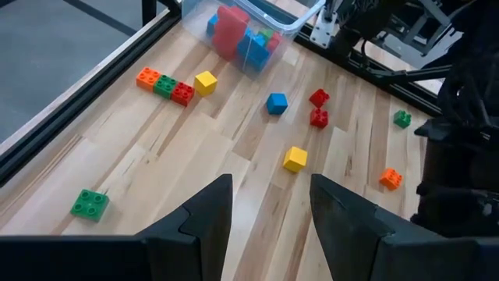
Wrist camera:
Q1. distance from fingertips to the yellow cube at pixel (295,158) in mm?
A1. about 336 mm

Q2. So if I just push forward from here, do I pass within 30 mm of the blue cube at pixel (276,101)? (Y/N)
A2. N

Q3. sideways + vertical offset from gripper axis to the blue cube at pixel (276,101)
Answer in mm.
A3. right by 37 mm, down by 37 mm

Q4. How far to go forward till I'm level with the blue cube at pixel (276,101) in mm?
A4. about 390 mm

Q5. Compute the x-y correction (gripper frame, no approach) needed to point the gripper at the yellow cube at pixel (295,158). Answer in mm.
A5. right by 65 mm, down by 120 mm

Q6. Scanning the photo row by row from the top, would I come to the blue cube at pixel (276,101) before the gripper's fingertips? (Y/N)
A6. Y

